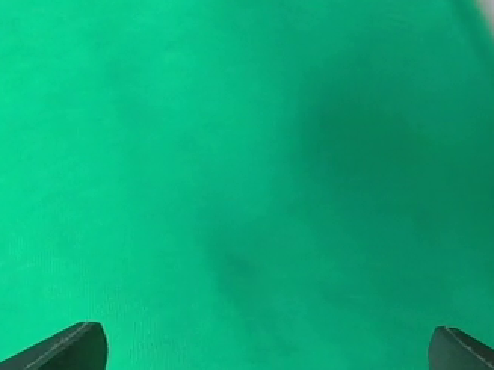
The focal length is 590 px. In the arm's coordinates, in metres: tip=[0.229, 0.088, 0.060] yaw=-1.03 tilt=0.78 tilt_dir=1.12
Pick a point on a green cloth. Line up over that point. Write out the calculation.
Green cloth: at (239, 138)
Where the gripper would land: (337, 296)
Gap right in the image: about -0.035 m
Gap up in the image: about 0.049 m
Image right, in the arm's axes = (cos(yaw), sin(yaw)) = (cos(-1.03), sin(-1.03)) = (0.515, -0.857)
Image up, in the arm's axes = (-sin(yaw), cos(yaw)) = (0.857, 0.515)
Move = gap right * image right + gap up * image up = -0.035 * (0.515, -0.857) + 0.049 * (0.857, 0.515) = (0.024, 0.055) m
Target = tip + move = (0.229, 0.088) + (0.024, 0.055) = (0.253, 0.143) m
Distance to move = sqrt(0.024^2 + 0.055^2) = 0.060 m
Lined up before the move (within 0.02 m)? 0.060 >= 0.02, so no
